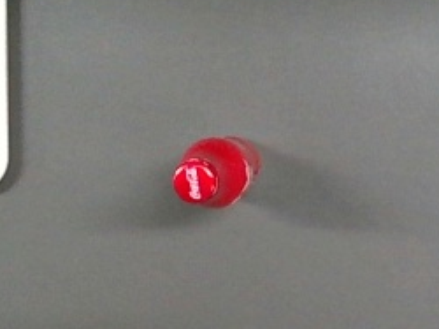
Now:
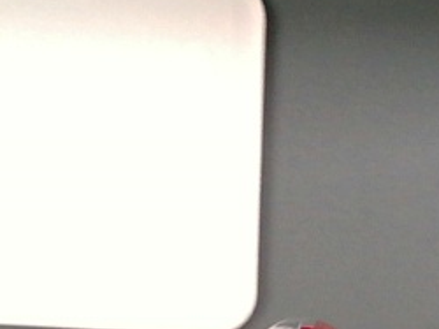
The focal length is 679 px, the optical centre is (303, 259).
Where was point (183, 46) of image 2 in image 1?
out of view
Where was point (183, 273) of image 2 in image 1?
out of view
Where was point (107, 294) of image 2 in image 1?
out of view
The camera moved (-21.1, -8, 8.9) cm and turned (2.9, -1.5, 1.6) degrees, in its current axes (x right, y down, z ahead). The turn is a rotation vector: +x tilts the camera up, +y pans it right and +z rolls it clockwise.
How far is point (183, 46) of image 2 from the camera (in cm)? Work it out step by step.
Match in image 1: out of view, so can't triangulate
Estimated depth ≈ 49.7 cm
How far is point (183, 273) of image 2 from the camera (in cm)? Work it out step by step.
Match in image 1: out of view, so can't triangulate
Estimated depth ≈ 51.9 cm
